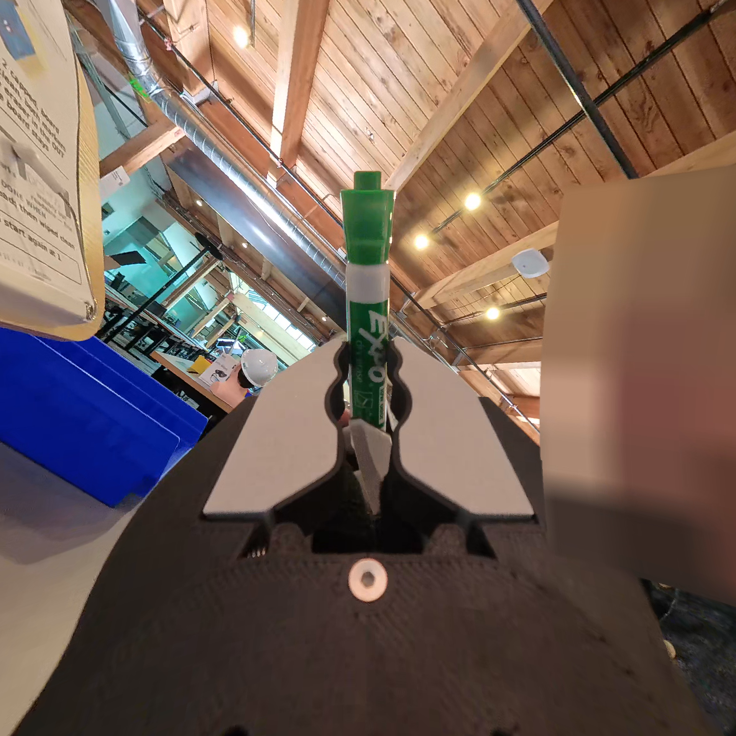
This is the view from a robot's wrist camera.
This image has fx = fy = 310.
What depth would a depth sensor at the camera report for the green marker @ (368,303)?
Answer: That's 12.0 cm.
Please tell me the depth of the point at (493,242) as seen from the camera.
Answer: It's roughly 315.7 cm from the lens.
How much distance separates the camera from the point at (380,330)?
Answer: Roughly 12.6 cm from the viewpoint.
The point at (527,470) closer than 10 cm to the lens?
Answer: yes
